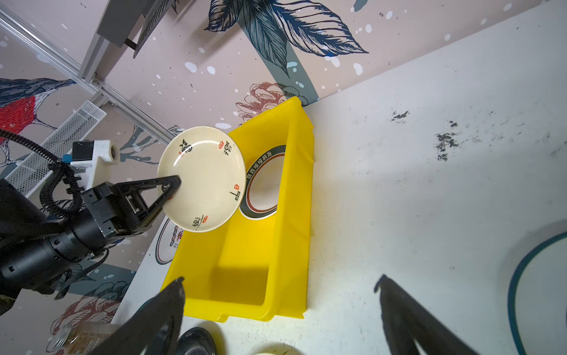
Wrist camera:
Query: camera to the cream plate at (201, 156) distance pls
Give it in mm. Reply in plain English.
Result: It's about 322 millimetres away.
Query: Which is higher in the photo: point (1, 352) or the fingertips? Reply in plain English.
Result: The fingertips are higher in the photo.
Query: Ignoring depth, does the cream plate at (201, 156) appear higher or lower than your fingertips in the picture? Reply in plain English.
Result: The cream plate at (201, 156) is higher in the picture.
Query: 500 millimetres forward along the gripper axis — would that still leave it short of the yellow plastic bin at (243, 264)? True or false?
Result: False.
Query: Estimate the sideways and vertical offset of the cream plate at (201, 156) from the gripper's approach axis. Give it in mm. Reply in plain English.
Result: The in-plane displacement from the gripper axis to the cream plate at (201, 156) amounts to 127 millimetres to the left and 32 millimetres down.
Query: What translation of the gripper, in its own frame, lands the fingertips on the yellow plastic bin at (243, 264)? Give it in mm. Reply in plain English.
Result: You'd move 73 millimetres to the left, 230 millimetres down and 210 millimetres forward.
